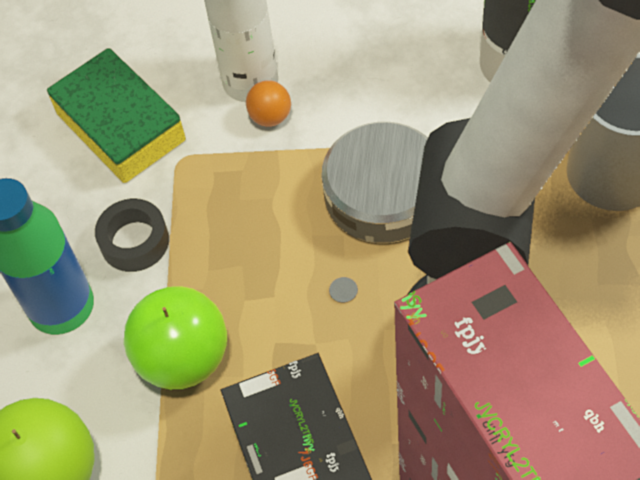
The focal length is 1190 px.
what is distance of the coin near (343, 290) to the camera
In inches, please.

The coin near (343, 290) is at a depth of 32.0 inches.

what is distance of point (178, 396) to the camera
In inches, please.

Point (178, 396) is at a depth of 30.9 inches.

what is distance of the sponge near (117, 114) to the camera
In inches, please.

The sponge near (117, 114) is at a depth of 34.2 inches.

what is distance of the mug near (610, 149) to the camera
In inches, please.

The mug near (610, 149) is at a depth of 30.6 inches.

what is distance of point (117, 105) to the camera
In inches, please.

Point (117, 105) is at a depth of 34.4 inches.

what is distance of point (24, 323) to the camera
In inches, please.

Point (24, 323) is at a depth of 32.3 inches.

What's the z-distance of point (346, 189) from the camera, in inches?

The distance between the lens and point (346, 189) is 32.1 inches.

